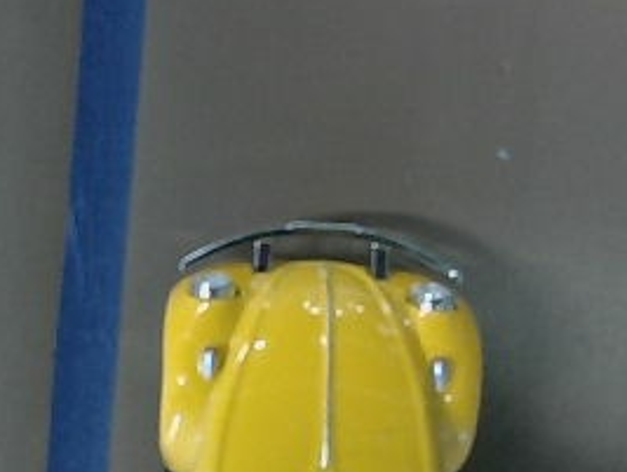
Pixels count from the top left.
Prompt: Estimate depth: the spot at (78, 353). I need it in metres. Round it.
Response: 0.18

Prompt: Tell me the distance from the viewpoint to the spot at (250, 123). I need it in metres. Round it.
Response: 0.18

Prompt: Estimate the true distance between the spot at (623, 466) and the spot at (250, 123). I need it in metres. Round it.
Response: 0.09

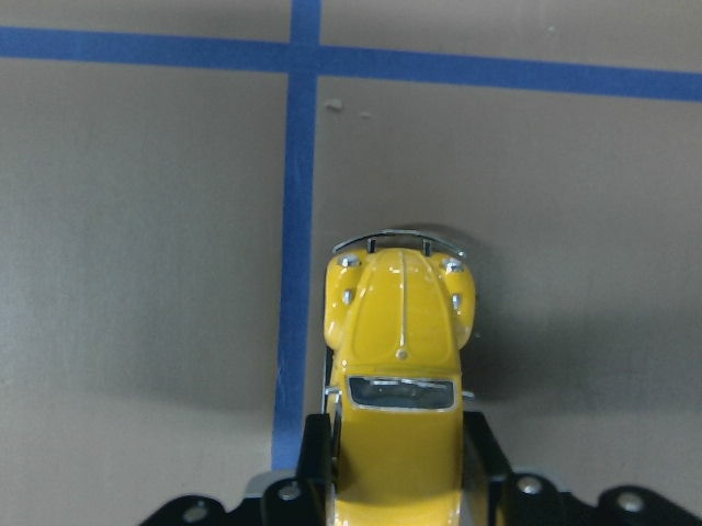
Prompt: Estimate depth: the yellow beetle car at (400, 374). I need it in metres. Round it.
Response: 0.14

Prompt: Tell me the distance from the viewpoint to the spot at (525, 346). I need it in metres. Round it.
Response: 0.18

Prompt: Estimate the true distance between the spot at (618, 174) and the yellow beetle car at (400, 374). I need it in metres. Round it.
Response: 0.11

